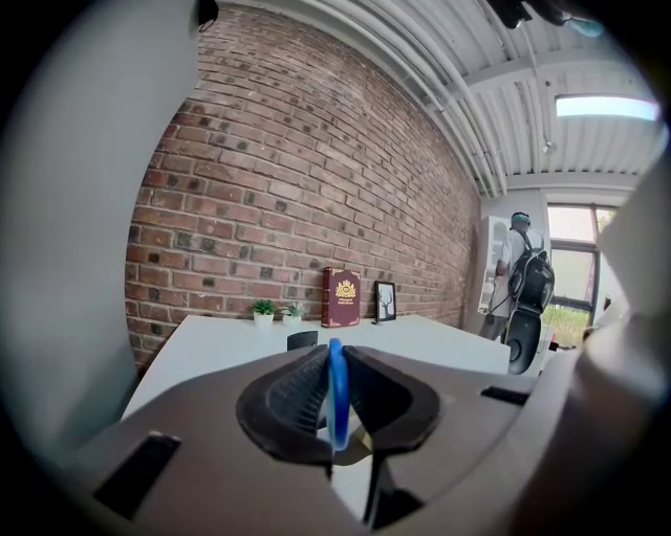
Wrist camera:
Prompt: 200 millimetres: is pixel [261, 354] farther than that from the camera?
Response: yep

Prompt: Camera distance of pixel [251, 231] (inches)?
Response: 19.0 inches

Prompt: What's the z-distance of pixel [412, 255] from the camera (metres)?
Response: 0.967 metres

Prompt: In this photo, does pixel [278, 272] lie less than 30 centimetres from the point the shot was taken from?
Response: nope

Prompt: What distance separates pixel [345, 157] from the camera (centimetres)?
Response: 63.5 centimetres

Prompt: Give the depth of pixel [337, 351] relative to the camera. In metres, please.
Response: 0.101 metres

